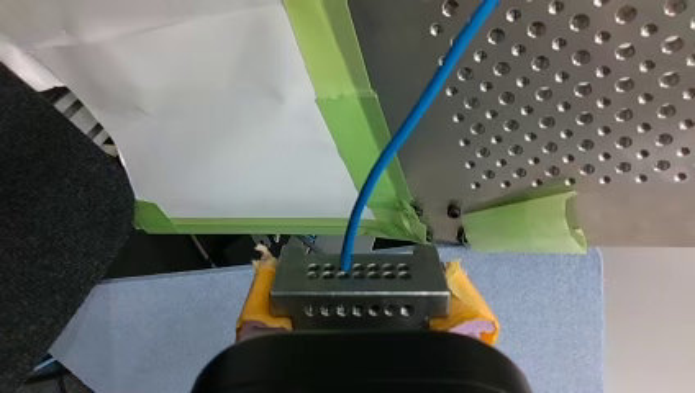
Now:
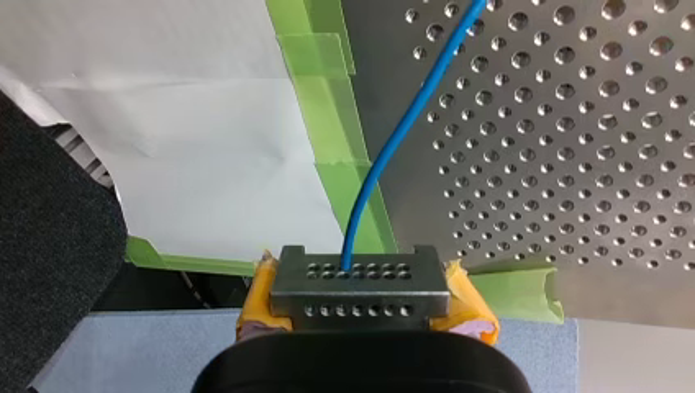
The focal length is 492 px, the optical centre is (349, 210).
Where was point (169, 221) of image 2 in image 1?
[175, 182]
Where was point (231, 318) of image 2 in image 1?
[245, 275]
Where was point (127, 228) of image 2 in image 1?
[133, 193]
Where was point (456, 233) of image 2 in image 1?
[469, 164]
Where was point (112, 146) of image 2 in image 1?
[110, 106]
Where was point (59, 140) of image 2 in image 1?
[58, 105]
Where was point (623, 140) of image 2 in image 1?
[643, 34]
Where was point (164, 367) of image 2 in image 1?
[183, 331]
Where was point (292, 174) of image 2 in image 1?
[293, 114]
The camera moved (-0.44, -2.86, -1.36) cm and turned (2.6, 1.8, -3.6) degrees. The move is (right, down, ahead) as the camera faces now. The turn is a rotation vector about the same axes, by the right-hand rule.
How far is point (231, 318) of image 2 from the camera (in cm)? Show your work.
Same point in image 1: (245, 275)
Lens distortion: small
With the camera's turn undone = (245, 275) rotated by (-2.6, -1.8, 3.6) degrees = (223, 291)
Shift in y = 291 - 318 = -27 px
Pixels from centre = 291 - 210 = 81 px
Depth = (focal length × move down - pixels from centre × move ahead) / shift = (492 × (-2.86) - 81 × (-1.36)) / (-27) = (-1407.12 - (-110.16)) / (-27) = -1296.96 / (-27) = 48.0 cm
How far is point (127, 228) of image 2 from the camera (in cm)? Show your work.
Same point in image 1: (133, 193)
Lens distortion: small
With the camera's turn undone = (133, 193) rotated by (-2.6, -1.8, 3.6) degrees = (115, 201)
Shift in y = 201 - 228 = -27 px
Pixels from centre = 201 - 210 = -9 px
Depth = (focal length × move down - pixels from centre × move ahead) / shift = (492 × (-2.86) - (-9) × (-1.36)) / (-27) = (-1407.12 - 12.24) / (-27) = -1419.36 / (-27) = 52.6 cm
